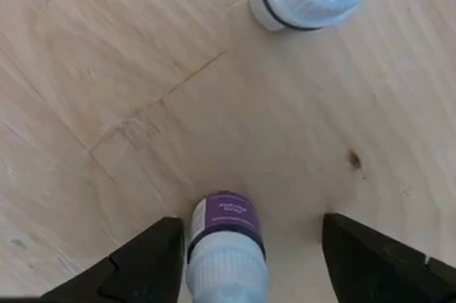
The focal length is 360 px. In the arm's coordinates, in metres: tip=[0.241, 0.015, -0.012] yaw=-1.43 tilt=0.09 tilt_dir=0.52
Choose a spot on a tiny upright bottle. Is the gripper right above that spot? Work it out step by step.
Tiny upright bottle: at (224, 262)
Going straight down, the gripper lands at: (253, 224)
Error right in the picture ≈ -0.009 m
Error up in the picture ≈ 0.003 m
Picture right, in the arm's axes = (cos(yaw), sin(yaw)) = (cos(-1.43), sin(-1.43)) = (0.140, -0.990)
Picture up, in the arm's axes = (-sin(yaw), cos(yaw)) = (0.990, 0.140)
Move = error right · picture right + error up · picture up = -0.009 · (0.140, -0.990) + 0.003 · (0.990, 0.140) = (0.002, 0.009) m
Target = tip + move = (0.241, 0.015) + (0.002, 0.009) = (0.243, 0.024) m
Length of the move = √(0.002² + 0.009²) = 0.009 m
Lined up (within 0.02 m)? 0.009 < 0.02, so yes
